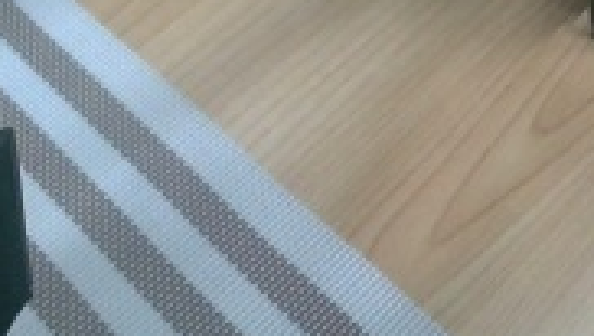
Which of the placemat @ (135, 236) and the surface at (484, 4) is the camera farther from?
surface at (484, 4)
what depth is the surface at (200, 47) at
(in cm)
22.4
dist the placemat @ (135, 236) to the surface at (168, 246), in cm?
1.0
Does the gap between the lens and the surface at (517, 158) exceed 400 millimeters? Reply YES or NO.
NO
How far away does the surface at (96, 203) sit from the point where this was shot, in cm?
19.8
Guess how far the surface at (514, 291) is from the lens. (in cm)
19.2
